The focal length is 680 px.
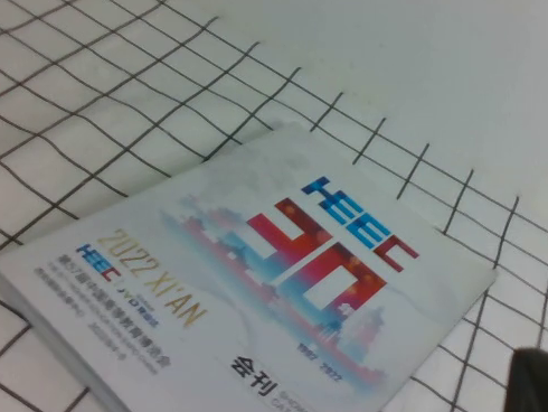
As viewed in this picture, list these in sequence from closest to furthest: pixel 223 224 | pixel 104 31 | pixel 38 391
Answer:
pixel 38 391, pixel 223 224, pixel 104 31

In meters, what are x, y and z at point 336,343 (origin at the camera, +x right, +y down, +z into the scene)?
(0.039, 0.086, 0.423)

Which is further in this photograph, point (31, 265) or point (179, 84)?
point (179, 84)

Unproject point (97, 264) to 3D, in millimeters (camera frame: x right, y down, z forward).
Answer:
(-105, 35, 406)

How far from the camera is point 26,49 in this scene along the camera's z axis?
0.537m

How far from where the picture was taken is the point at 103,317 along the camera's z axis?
38.3cm

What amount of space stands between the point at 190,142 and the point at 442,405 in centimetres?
26.3

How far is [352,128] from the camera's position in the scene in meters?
0.601

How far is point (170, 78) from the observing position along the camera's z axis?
57.2 cm

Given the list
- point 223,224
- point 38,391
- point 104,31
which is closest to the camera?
point 38,391

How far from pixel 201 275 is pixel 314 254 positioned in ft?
0.284

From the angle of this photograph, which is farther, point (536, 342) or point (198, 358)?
point (536, 342)

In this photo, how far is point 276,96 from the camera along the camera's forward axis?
597mm

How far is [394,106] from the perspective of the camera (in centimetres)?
61.7

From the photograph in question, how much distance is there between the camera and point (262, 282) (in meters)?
0.437

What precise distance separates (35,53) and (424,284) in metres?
0.347

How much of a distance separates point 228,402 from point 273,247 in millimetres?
121

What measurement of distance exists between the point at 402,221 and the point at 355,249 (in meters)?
0.060

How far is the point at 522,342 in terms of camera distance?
48.5 centimetres

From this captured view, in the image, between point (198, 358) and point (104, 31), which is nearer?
point (198, 358)

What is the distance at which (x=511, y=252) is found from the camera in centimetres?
55.0

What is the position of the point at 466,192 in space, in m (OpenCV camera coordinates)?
(0.168, -0.012, 0.588)

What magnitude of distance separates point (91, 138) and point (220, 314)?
0.568ft
